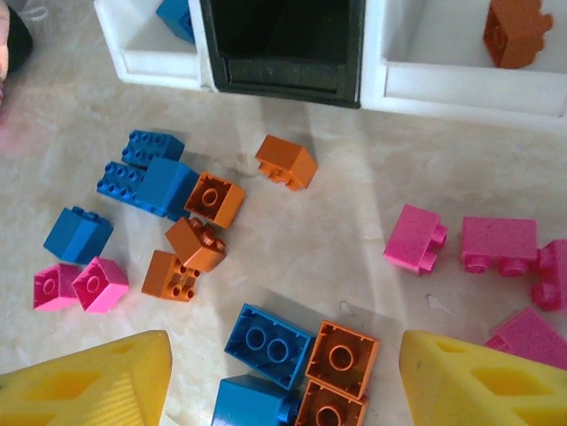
Input: If the magenta brick located at (54, 293) stays put, which way does the orange brick located at (286, 161) go to reach it, right or left?
Output: Left
Input: From what you can see on screen, is the orange brick located at (286, 161) up or down from the magenta brick located at (54, 293)?
Output: Up
Input: What horizontal direction, left or right, takes the pink lego located at (420, 232) to the blue brick located at (267, 342) in this picture?
Output: Left
Input: Down or up in the picture: which way must the pink lego located at (420, 232) go to end up at the blue brick located at (267, 342)?
Output: Down
Input: Would the fingertips undershoot the orange brick located at (286, 161) if the gripper advanced 3 inches?
Output: Yes
